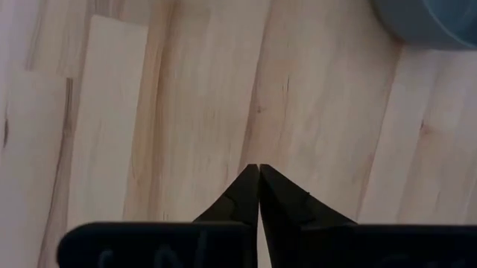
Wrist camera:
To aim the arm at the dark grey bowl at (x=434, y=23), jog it 13.0 centimetres right and 7.3 centimetres up.
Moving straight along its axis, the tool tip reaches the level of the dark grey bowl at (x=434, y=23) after 9.4 centimetres.
